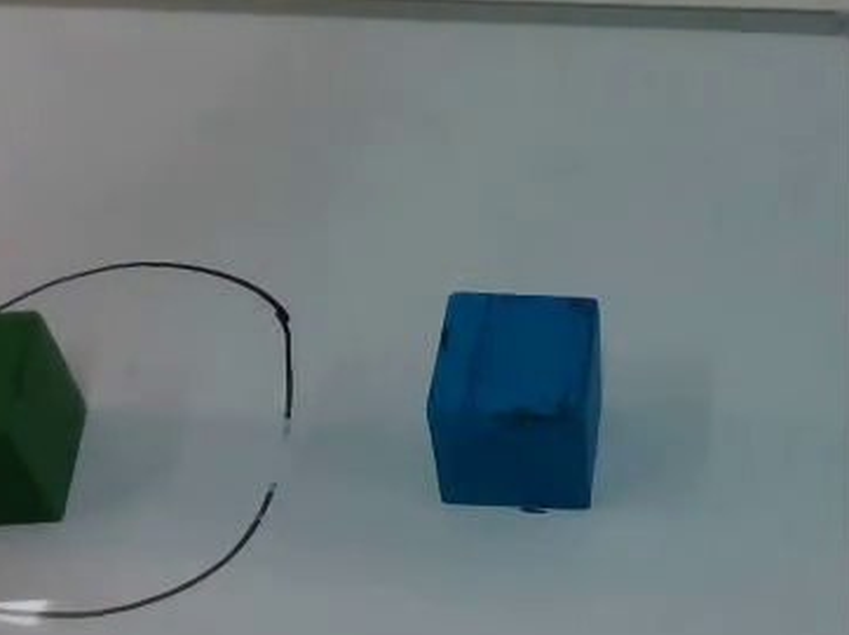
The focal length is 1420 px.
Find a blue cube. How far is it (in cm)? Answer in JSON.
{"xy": [517, 383], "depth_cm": 42.8}
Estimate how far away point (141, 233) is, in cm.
55.3
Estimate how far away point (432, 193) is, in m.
0.562
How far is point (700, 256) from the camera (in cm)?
53.4
